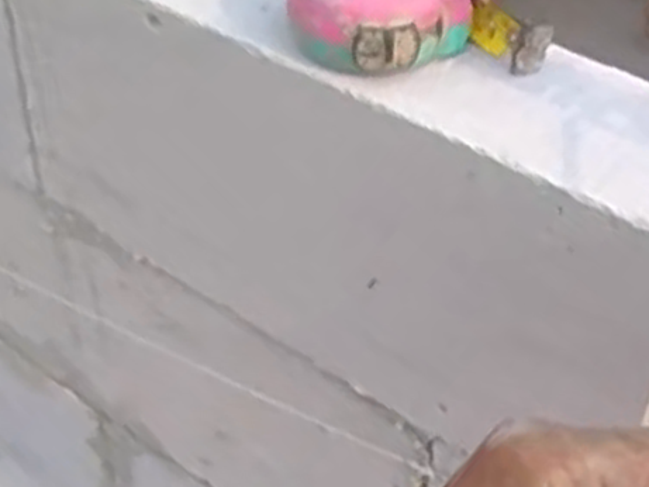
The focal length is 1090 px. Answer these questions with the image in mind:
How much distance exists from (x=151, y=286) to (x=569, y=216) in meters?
0.348

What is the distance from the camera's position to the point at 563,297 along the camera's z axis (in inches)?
18.68

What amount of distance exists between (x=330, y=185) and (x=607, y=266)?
163mm

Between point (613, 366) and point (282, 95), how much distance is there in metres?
0.203

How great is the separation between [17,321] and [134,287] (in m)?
0.235

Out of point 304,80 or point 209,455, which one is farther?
point 209,455

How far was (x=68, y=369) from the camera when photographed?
2.912ft

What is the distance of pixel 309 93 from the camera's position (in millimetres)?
522

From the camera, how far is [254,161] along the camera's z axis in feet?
1.951

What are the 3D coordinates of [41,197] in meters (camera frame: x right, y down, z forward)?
(-0.193, -0.032, 0.752)

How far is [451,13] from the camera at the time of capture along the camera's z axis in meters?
0.498

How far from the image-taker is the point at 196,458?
2.678 feet

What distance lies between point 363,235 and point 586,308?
0.132 metres

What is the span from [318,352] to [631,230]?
248mm

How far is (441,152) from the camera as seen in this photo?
0.482 meters

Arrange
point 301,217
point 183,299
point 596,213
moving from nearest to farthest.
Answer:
point 596,213 < point 301,217 < point 183,299

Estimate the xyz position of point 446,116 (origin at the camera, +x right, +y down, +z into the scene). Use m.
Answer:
(0.055, -0.057, 0.481)

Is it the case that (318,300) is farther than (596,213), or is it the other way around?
(318,300)

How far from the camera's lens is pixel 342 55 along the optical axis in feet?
1.620

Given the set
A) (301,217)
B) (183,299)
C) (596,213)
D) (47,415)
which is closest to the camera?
(596,213)

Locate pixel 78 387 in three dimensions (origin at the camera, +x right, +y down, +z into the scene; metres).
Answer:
(-0.197, 0.115, 0.888)

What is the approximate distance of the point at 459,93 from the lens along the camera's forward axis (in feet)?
1.635

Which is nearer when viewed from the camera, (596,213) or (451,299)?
(596,213)
